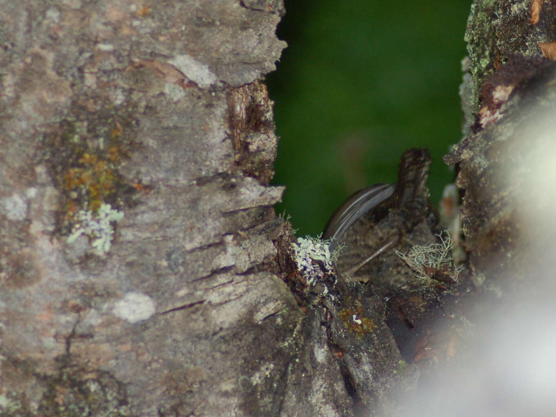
Input: Between the pale green lichen @ <433, 259> and the small bird @ <386, 223>, how much farther out is the latter? (in cm) Number only.
Output: 5.1
Input: Which of the point at <355, 242> and the point at <540, 310> is at the front, depth-wise?
Output: point at <540, 310>
Input: The point at <366, 235> or the point at <271, 4>: which one is nearer the camera?
Output: point at <271, 4>
Input: Taking depth into account, what's the distance between the small bird @ <386, 223> and the pale green lichen @ <433, 259>? (in cm) Number only.
Output: 5.5
